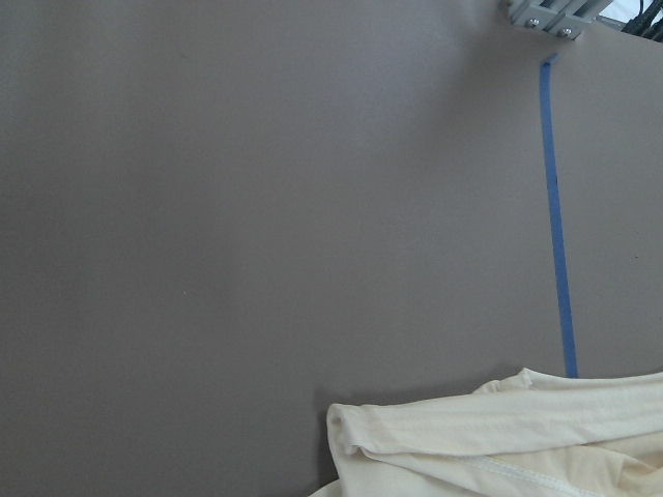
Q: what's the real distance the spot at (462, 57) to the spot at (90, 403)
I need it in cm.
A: 34.6
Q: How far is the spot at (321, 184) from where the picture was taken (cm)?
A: 31.4
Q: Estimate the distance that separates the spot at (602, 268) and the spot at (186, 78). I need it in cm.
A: 32.5
